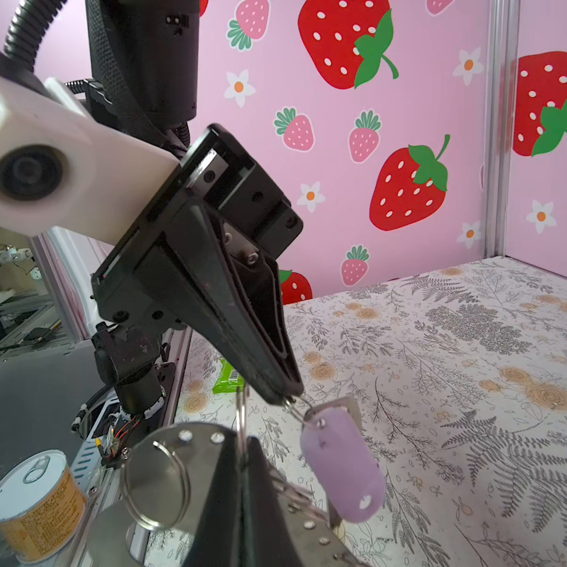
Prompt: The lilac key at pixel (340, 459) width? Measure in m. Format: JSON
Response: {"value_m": 0.019}

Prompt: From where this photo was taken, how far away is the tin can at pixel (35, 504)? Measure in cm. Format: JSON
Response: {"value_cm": 31.3}

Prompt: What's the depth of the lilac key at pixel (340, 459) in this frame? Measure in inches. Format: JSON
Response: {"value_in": 4.1}

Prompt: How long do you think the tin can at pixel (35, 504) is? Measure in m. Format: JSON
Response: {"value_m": 0.096}

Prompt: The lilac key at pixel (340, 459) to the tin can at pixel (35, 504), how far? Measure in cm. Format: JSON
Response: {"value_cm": 35.2}

